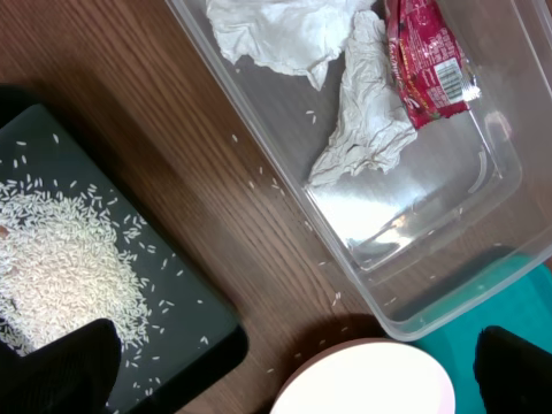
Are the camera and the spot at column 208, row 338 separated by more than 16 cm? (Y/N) Y.
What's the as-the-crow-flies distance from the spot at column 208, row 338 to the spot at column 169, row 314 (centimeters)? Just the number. 4.2
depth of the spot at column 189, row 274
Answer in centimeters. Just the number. 33.0
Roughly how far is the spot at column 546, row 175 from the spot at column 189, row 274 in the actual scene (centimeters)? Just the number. 30.7
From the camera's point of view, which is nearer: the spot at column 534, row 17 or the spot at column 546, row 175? spot at column 534, row 17
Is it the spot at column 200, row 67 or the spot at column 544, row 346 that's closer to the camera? spot at column 200, row 67
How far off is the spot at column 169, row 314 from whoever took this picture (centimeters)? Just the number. 33.5
